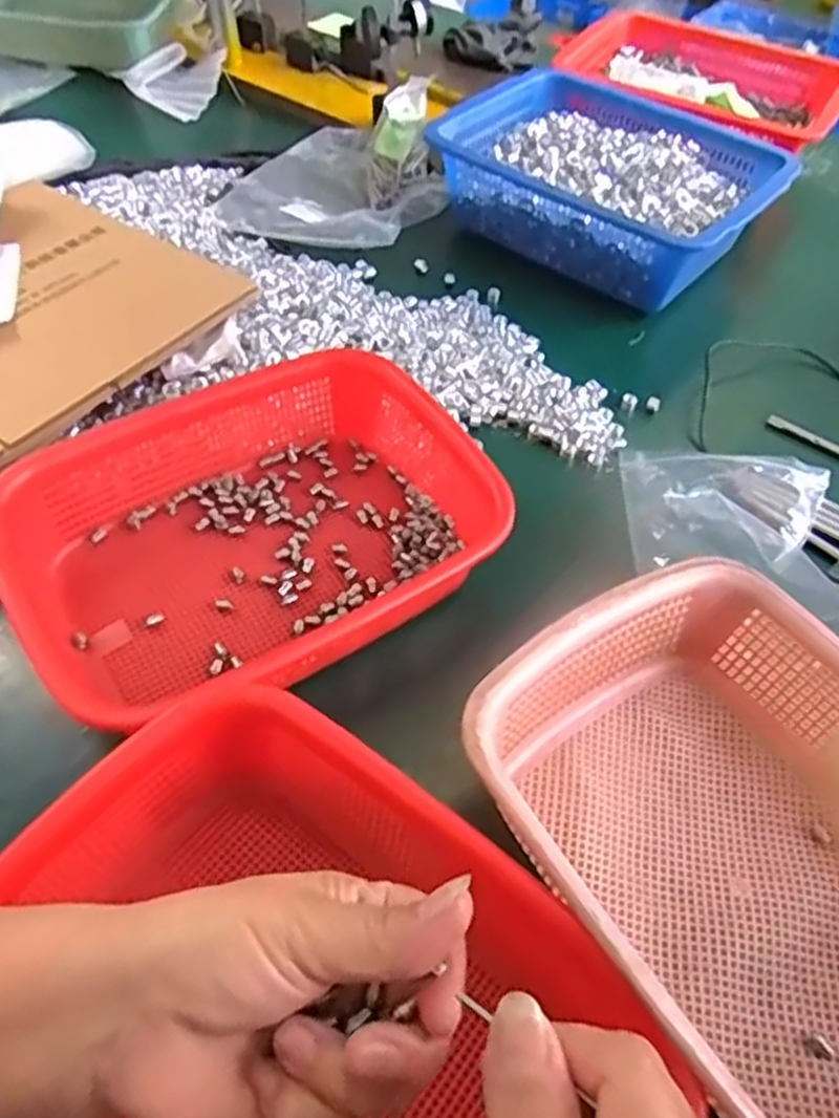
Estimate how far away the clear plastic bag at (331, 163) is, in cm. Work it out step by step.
Endpoints: (216, 216), (427, 146)
Real size ~ 22.3 cm
Apparent size = sqrt((427 - 216)**2 + (216 - 146)**2) = 222 px
Focal length ~ 780 px
Depth = focal length * real size / apparent size = 780 * 22.3 / 222 = 78.4 cm
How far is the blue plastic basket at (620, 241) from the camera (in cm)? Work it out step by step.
Endpoints: (431, 122), (735, 242)
Real size ~ 33.3 cm
Apparent size = sqrt((735 - 431)**2 + (242 - 122)**2) = 327 px
Depth = focal length * real size / apparent size = 780 * 33.3 / 327 = 79.4 cm
